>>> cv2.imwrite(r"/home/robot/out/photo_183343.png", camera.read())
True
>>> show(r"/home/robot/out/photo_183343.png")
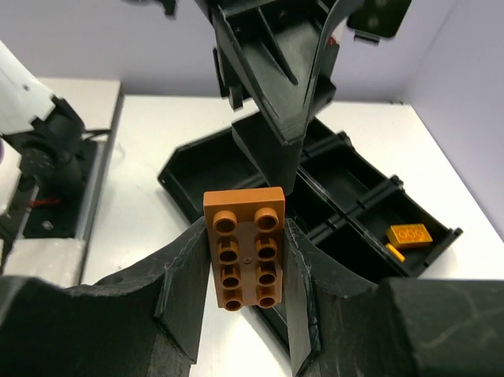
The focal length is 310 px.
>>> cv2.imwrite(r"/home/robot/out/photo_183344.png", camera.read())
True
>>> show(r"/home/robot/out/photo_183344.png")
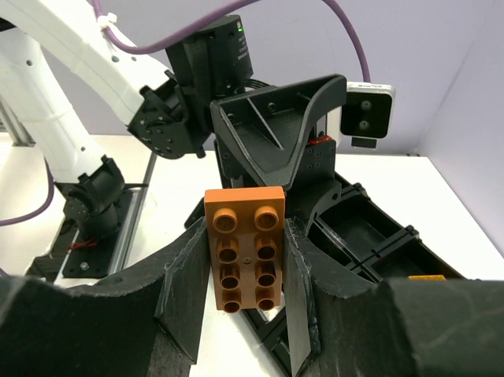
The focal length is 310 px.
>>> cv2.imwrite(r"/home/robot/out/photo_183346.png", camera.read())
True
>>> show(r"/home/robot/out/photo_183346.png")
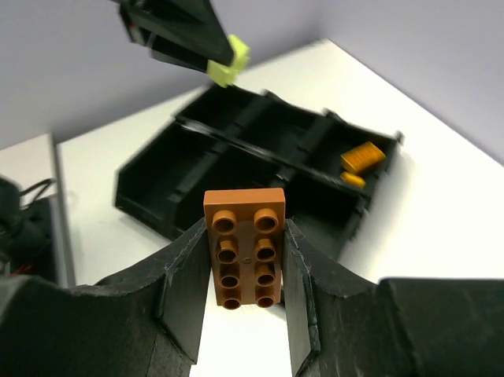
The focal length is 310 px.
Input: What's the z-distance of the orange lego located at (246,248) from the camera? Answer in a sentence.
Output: The orange lego located at (246,248) has a depth from the camera of 5.3 inches.
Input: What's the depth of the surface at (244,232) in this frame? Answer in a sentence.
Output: The camera is separated from the surface at (244,232) by 5.1 inches.
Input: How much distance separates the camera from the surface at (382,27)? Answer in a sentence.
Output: The surface at (382,27) lies at roughly 24.4 inches from the camera.
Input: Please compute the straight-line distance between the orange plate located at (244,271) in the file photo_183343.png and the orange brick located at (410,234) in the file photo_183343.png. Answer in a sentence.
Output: Going straight from the orange plate located at (244,271) in the file photo_183343.png to the orange brick located at (410,234) in the file photo_183343.png covers 17.7 inches.
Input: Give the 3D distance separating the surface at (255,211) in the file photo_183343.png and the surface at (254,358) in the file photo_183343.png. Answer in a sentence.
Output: The distance from the surface at (255,211) in the file photo_183343.png to the surface at (254,358) in the file photo_183343.png is 13.1 inches.
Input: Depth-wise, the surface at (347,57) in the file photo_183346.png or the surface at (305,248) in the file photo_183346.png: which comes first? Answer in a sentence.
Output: The nearer to the camera, of the surface at (347,57) in the file photo_183346.png and the surface at (305,248) in the file photo_183346.png, is the surface at (305,248) in the file photo_183346.png.
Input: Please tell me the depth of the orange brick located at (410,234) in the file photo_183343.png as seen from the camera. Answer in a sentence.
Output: Seen from the camera, the orange brick located at (410,234) in the file photo_183343.png lies at a depth of 20.0 inches.
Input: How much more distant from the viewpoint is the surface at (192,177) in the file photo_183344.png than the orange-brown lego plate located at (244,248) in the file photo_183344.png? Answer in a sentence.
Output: The depth gap between the orange-brown lego plate located at (244,248) in the file photo_183344.png and the farther surface at (192,177) in the file photo_183344.png is 21.8 inches.
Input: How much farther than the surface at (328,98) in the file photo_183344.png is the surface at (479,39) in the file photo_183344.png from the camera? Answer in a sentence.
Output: Along the optical axis, the surface at (479,39) in the file photo_183344.png is offset behind the surface at (328,98) in the file photo_183344.png by 17.0 inches.
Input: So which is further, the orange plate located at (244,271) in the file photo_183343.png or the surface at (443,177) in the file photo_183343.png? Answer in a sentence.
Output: Between the orange plate located at (244,271) in the file photo_183343.png and the surface at (443,177) in the file photo_183343.png, the more distant from the lens is the surface at (443,177) in the file photo_183343.png.
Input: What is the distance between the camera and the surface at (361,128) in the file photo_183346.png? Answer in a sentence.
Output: The range from the camera to the surface at (361,128) in the file photo_183346.png is 21.3 inches.
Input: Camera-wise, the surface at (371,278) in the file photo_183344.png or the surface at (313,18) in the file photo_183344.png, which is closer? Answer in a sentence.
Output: Weighing the surface at (371,278) in the file photo_183344.png against the surface at (313,18) in the file photo_183344.png for camera distance, the nearer is the surface at (371,278) in the file photo_183344.png.
